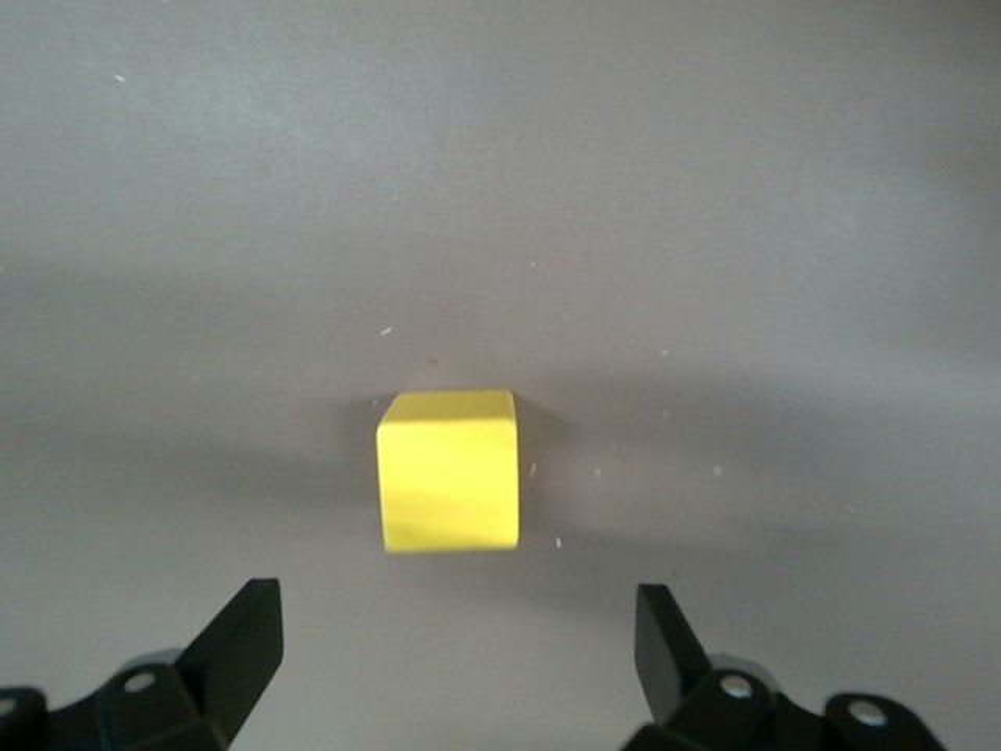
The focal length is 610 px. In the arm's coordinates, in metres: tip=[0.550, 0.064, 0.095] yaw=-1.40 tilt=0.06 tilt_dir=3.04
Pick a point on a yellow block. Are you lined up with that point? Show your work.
Yellow block: at (446, 445)
Going straight down, the gripper lands at: (475, 516)
Offset right in the picture ≈ -0.010 m
Offset up in the picture ≈ 0.027 m
Picture right, in the arm's axes = (cos(yaw), sin(yaw)) = (cos(-1.40), sin(-1.40)) = (0.170, -0.985)
Picture up, in the arm's axes = (-sin(yaw), cos(yaw)) = (0.985, 0.170)
Move = offset right × picture right + offset up × picture up = -0.010 × (0.170, -0.985) + 0.027 × (0.985, 0.170) = (0.025, 0.014) m
New position = tip + move = (0.550, 0.064) + (0.025, 0.014) = (0.575, 0.078) m
Distance to move = √(0.025² + 0.014²) = 0.029 m
Lined up (within 0.02 m)? 0.029 ≥ 0.02, so no
